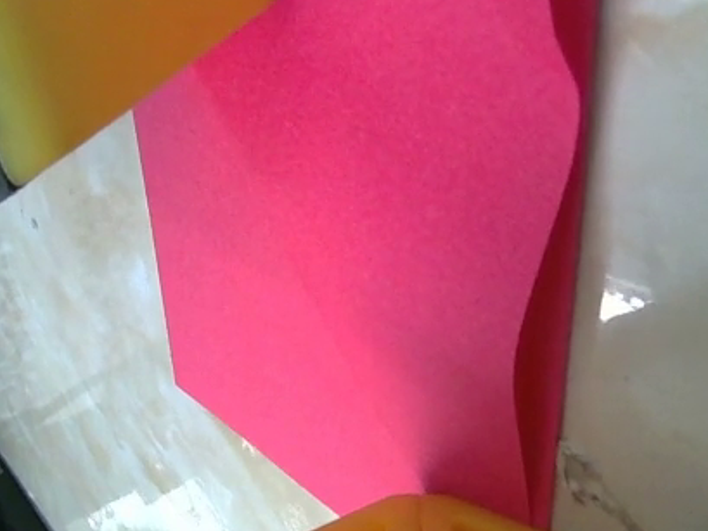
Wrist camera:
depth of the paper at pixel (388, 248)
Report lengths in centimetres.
About 8 centimetres.
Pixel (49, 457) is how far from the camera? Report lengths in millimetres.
About 282 millimetres.
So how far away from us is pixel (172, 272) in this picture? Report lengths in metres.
About 0.13 metres.
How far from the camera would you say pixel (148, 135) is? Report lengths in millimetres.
About 121 millimetres.
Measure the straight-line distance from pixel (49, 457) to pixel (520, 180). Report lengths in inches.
About 11 inches.
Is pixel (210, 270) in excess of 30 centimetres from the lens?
No.
